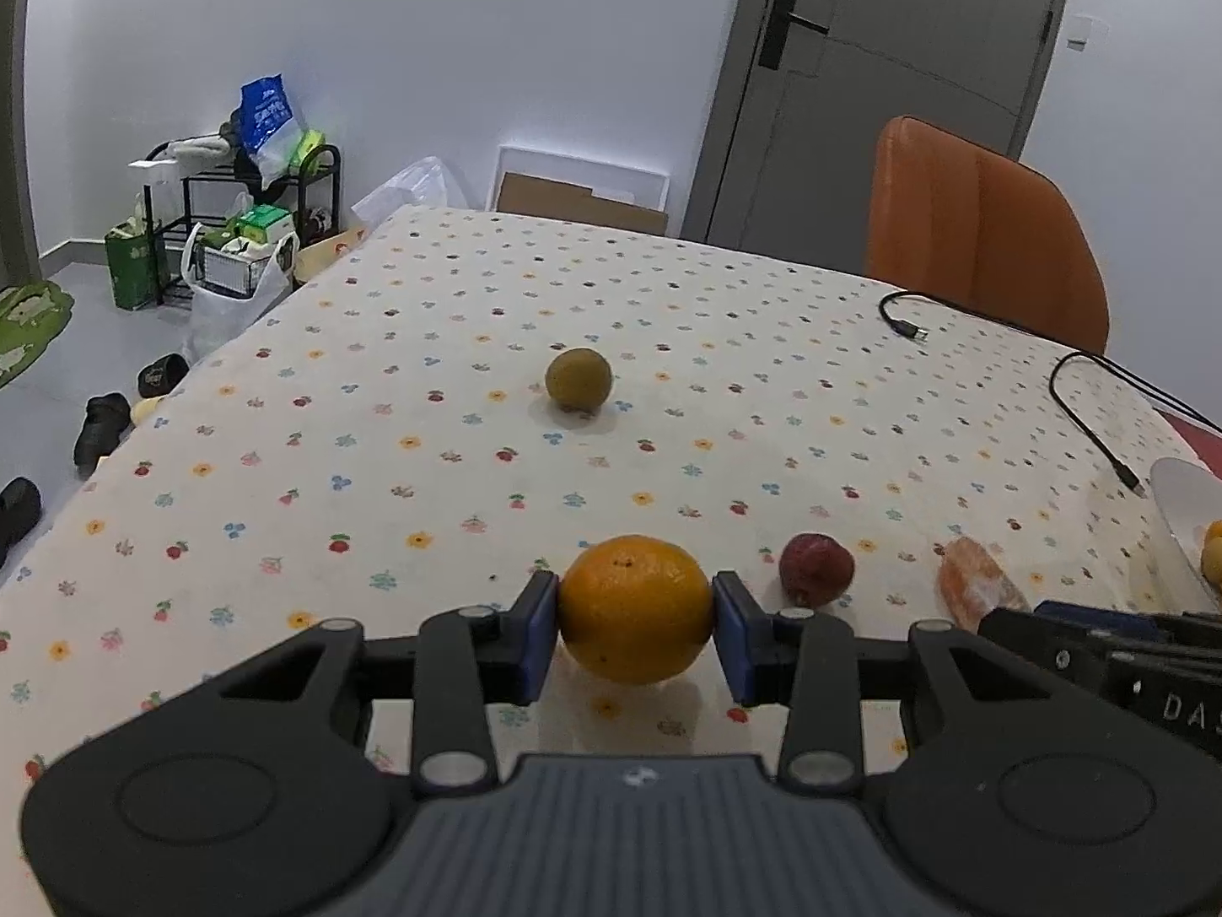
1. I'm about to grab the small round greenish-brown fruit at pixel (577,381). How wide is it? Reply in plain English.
Close to 3 centimetres.
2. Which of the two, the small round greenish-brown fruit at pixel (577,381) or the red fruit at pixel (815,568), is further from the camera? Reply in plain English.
It would be the small round greenish-brown fruit.
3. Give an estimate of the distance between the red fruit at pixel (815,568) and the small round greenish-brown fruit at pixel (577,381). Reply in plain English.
About 12 centimetres.
